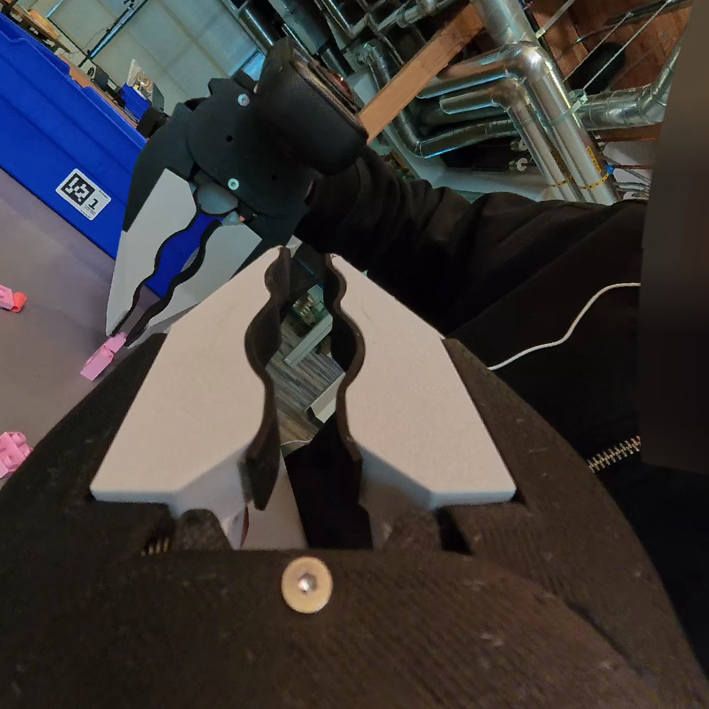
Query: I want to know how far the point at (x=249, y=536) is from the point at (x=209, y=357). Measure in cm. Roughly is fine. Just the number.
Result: 20
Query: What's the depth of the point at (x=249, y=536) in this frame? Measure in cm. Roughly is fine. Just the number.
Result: 25
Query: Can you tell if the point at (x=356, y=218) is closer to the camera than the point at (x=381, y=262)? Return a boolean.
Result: True
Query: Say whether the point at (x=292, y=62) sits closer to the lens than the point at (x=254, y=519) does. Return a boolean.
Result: True
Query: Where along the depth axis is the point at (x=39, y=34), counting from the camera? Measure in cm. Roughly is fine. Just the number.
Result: 305
